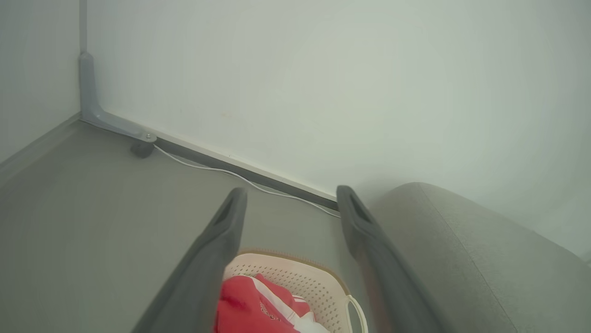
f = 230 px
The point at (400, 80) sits 64.8 cm from the camera.
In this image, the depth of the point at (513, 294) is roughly 41.9 cm.
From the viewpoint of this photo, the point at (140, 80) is 62.6 cm away.
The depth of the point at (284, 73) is 63.2 cm.
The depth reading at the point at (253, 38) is 57.4 cm.
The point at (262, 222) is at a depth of 73.9 cm.
